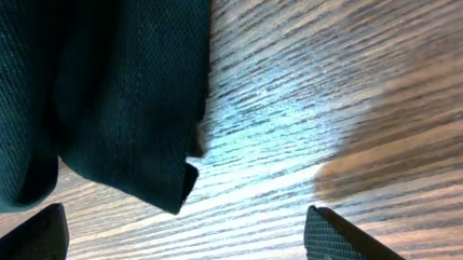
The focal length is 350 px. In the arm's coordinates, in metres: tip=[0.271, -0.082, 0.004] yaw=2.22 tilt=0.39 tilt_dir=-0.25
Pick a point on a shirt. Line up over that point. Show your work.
Shirt: pixel (176, 183)
Where the gripper would land: (212, 172)
Error right in the picture ≈ -0.009 m
Error up in the picture ≈ 0.002 m
Picture right, in the arm's axes = (cos(yaw), sin(yaw)) = (cos(2.22), sin(2.22)) = (-0.605, 0.797)
Picture up, in the arm's axes = (-sin(yaw), cos(yaw)) = (-0.797, -0.605)
Move = error right × picture right + error up × picture up = -0.009 × (-0.605, 0.797) + 0.002 × (-0.797, -0.605) = (0.004, -0.008) m
New position = tip + move = (0.271, -0.082) + (0.004, -0.008) = (0.275, -0.090) m
Length of the move = √(0.004² + (-0.008)²) = 0.009 m
Lined up already (within 0.02 m)? 0.009 < 0.02, so yes
